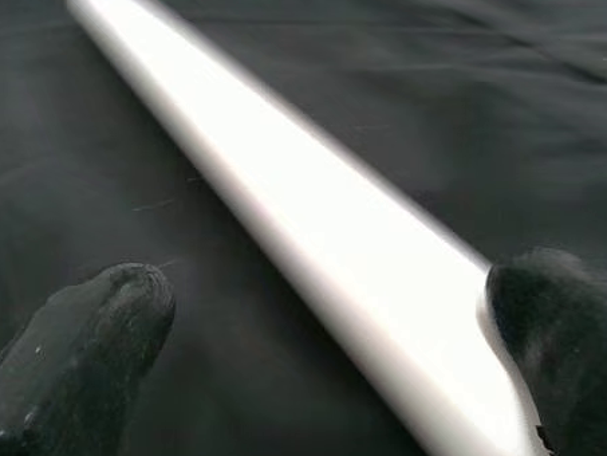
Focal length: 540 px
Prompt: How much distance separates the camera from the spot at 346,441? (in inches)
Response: around 4.3 inches

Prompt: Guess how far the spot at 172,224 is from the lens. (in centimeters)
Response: around 15.7 centimeters

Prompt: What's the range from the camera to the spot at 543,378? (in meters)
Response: around 0.083 meters

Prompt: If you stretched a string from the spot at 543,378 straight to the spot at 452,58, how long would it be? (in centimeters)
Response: around 18.1 centimeters

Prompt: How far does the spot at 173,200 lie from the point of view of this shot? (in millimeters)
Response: around 162 millimeters

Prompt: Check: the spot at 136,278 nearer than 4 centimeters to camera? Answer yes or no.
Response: no

